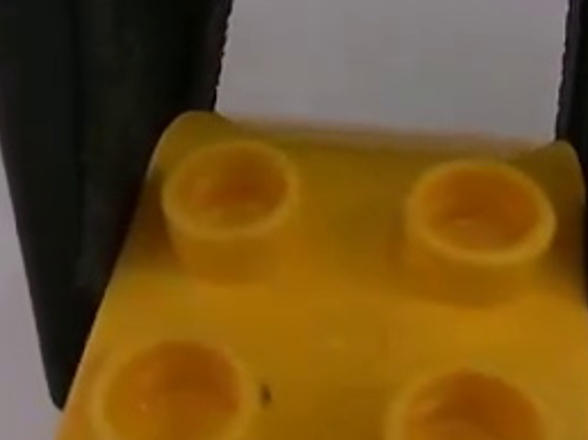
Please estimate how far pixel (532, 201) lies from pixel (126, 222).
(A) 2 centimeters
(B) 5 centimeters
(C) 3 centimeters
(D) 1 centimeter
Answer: (C)
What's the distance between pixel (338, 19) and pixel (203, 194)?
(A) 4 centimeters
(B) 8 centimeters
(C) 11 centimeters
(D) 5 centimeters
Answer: (C)
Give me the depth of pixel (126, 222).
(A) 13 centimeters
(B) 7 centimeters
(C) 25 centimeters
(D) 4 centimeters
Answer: (B)
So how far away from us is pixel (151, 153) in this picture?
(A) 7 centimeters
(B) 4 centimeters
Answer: (A)
